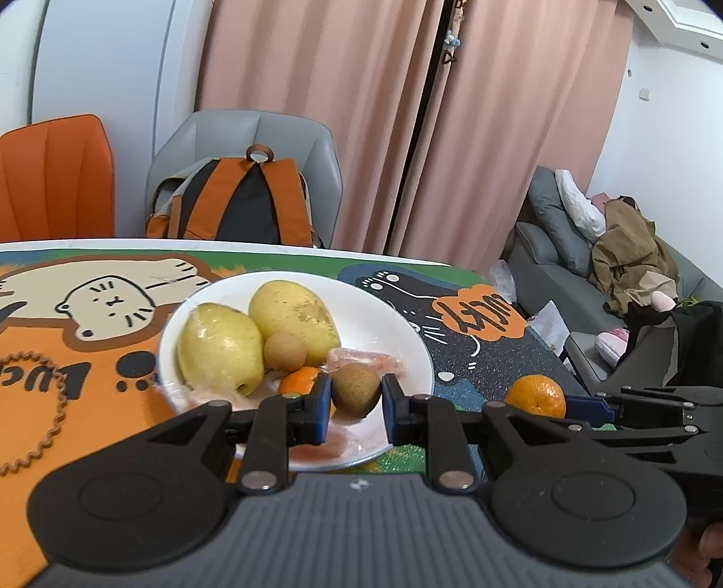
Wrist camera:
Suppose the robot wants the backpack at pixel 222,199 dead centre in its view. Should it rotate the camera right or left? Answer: left
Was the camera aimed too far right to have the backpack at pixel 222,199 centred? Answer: yes
